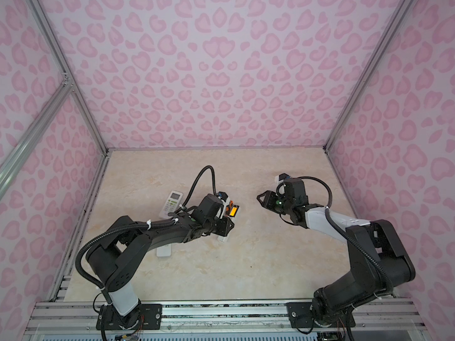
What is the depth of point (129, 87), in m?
0.99
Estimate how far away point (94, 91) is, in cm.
100.5
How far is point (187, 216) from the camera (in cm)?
68.8
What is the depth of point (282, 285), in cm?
81.8
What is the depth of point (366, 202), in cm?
100.6
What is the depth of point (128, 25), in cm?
82.3
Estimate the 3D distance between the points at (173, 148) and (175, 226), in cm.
69.4
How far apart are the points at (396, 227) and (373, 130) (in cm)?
38.7
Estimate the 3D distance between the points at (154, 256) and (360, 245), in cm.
66.0
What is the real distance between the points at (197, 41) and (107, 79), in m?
0.40
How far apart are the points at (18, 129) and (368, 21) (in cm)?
120.8
